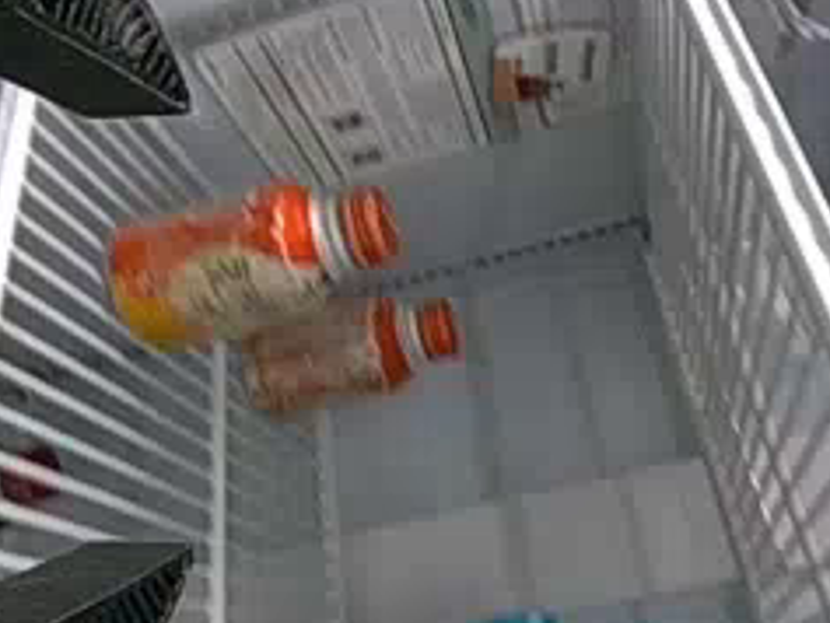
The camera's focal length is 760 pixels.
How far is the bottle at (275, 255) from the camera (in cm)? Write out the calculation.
True span: about 13.1 cm
Edge pixels: (118, 301), (393, 221)
Apparent span = sqrt((393 - 118)^2 + (301 - 221)^2) = 286 px
Depth = focal length * true span / apparent span = 760 * 13.1 / 286 = 34.8 cm
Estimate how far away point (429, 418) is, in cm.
60.8
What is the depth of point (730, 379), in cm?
40.7
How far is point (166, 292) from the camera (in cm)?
34.3
